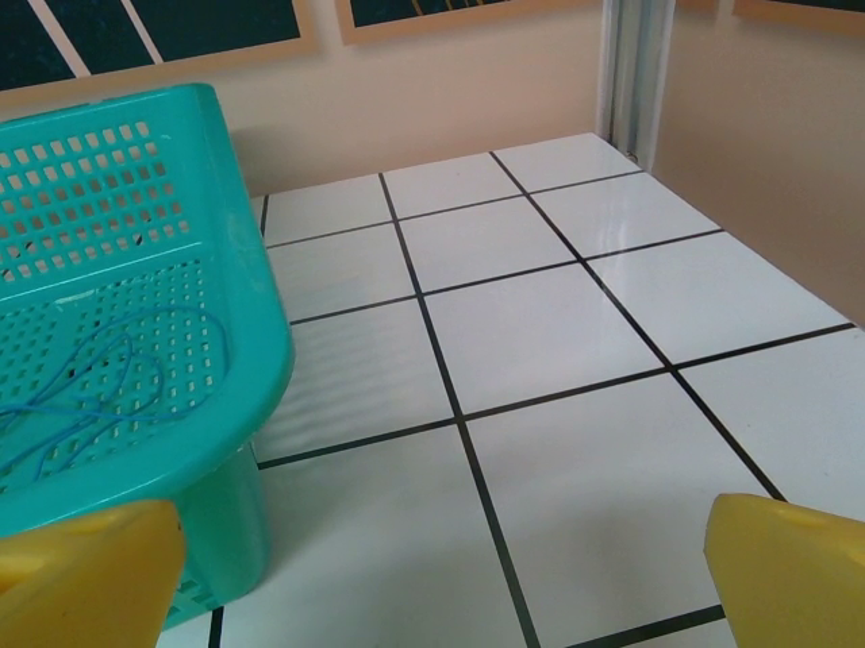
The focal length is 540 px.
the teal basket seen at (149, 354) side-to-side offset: Left 15.9 cm
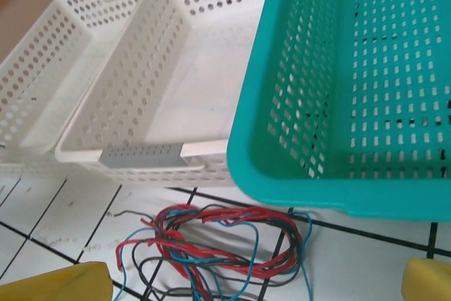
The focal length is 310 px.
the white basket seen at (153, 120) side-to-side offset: Left 12.0 cm
